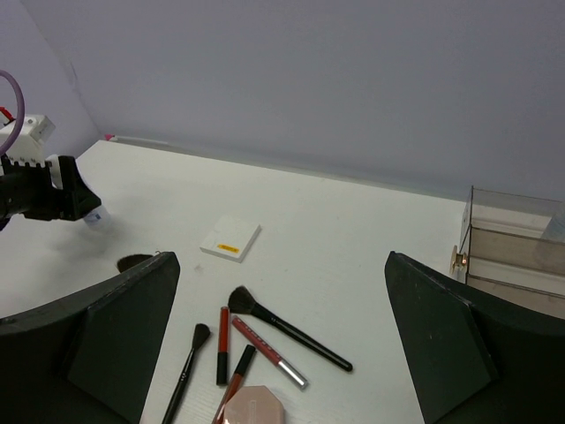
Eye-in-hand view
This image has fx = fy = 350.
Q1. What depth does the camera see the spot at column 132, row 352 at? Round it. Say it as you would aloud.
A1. eleven centimetres

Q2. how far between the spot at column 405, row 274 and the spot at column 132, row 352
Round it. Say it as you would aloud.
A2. nine centimetres

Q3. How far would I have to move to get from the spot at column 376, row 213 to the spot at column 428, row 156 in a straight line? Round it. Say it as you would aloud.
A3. thirteen centimetres

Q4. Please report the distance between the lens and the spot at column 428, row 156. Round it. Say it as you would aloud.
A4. fifty-eight centimetres

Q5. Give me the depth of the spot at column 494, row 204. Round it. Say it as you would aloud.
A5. forty-nine centimetres

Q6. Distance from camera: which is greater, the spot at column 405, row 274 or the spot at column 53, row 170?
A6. the spot at column 53, row 170

